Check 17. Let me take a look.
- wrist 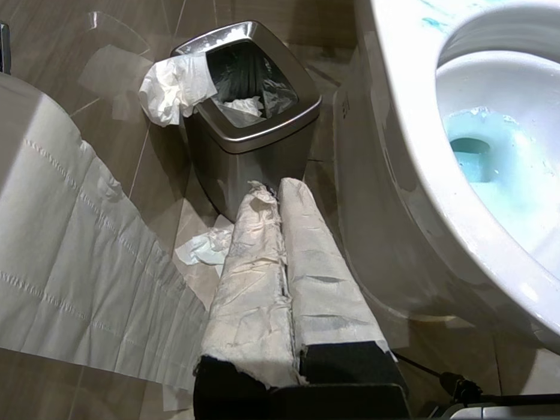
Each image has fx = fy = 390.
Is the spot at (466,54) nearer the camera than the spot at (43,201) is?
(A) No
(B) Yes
A

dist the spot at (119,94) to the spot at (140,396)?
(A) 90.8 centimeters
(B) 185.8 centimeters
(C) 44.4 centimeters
C

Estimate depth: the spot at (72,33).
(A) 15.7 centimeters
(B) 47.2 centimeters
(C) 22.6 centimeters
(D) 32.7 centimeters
D

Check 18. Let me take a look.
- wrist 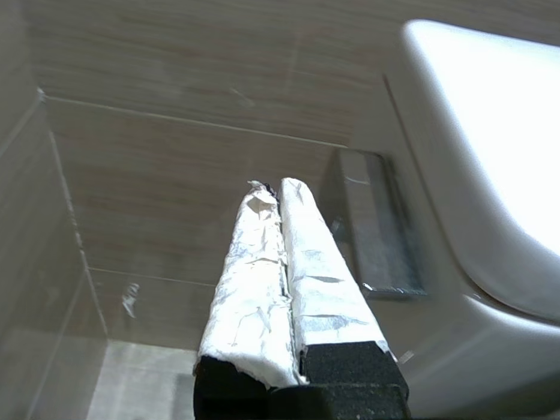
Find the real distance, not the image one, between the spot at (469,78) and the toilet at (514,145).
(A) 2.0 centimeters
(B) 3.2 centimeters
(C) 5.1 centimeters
C

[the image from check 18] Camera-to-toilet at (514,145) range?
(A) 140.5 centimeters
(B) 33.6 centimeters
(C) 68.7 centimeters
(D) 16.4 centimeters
D

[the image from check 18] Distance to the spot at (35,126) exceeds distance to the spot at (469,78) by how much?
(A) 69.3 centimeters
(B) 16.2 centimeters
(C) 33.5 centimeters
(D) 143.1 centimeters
B

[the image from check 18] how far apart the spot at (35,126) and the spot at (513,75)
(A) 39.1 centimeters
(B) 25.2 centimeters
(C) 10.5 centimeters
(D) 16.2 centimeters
A

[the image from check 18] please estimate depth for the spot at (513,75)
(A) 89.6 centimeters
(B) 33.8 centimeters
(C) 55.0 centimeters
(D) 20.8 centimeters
D

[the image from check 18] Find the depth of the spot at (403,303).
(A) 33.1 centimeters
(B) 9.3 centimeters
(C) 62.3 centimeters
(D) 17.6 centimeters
D

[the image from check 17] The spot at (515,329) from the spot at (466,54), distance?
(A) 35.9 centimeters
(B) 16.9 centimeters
A

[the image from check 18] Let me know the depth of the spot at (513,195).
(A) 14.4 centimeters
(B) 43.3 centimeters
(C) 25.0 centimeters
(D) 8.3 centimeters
A

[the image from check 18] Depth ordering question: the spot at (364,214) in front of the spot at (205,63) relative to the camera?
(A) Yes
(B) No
A

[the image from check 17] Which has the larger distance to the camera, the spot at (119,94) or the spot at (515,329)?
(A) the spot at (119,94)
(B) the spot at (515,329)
A

